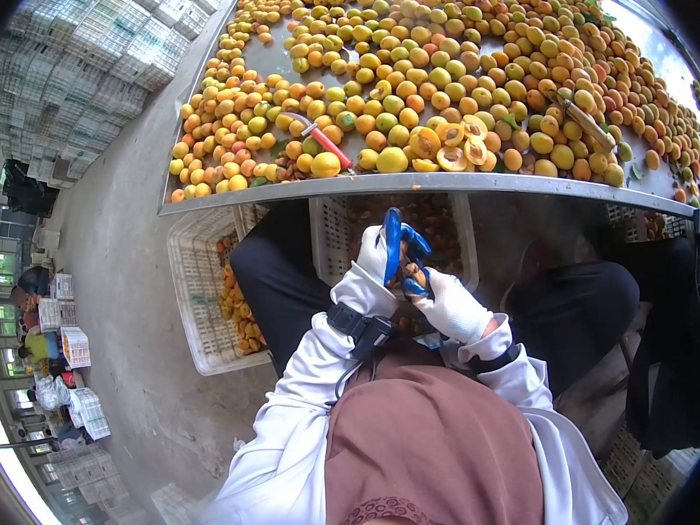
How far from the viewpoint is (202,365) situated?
0.72 m

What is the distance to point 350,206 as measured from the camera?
0.85 m

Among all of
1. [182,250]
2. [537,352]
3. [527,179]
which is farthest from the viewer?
[182,250]

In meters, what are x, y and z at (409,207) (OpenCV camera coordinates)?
(0.176, -0.163, 0.770)

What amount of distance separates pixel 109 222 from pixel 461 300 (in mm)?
2388

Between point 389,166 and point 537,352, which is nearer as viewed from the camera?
point 389,166

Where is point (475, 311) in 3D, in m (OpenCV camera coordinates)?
(0.168, 0.065, 0.326)

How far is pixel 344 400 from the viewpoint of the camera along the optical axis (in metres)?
0.29

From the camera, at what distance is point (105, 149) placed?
5.491 ft

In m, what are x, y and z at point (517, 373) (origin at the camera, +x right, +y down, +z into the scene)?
(0.220, 0.144, 0.278)

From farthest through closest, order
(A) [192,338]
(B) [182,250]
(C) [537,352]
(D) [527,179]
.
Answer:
(B) [182,250], (A) [192,338], (C) [537,352], (D) [527,179]

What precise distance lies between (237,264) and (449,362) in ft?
1.31

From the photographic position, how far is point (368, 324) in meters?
0.38

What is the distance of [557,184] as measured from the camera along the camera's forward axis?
0.978 ft

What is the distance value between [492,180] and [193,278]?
937mm

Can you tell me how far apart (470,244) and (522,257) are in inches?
12.34

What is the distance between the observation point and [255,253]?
470 mm

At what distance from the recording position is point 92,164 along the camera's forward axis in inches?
69.71

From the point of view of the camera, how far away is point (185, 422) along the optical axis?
1.06 m

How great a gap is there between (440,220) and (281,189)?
0.43 m

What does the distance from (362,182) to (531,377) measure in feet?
1.23

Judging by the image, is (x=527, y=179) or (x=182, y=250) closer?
(x=527, y=179)
